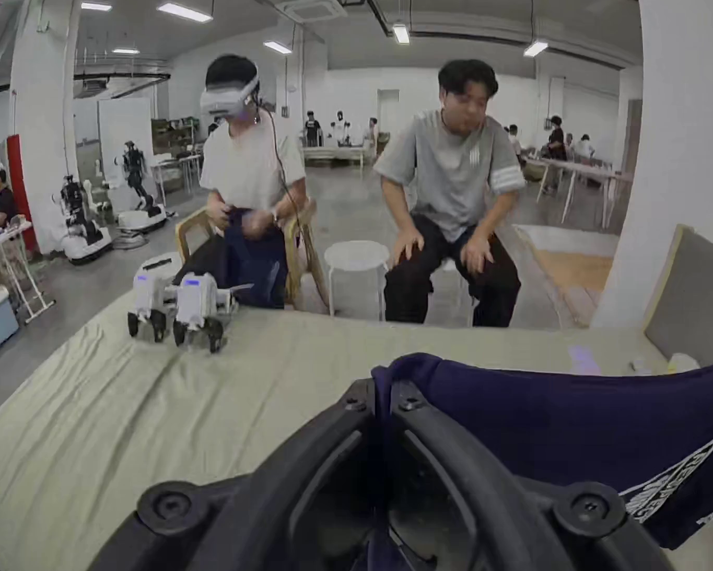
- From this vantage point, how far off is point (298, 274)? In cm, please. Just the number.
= 110.7
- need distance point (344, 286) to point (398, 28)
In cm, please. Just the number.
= 684.6
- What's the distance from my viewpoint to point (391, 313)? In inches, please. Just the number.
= 41.6
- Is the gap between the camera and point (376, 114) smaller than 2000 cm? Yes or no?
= Yes.
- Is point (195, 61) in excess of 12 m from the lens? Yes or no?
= No.
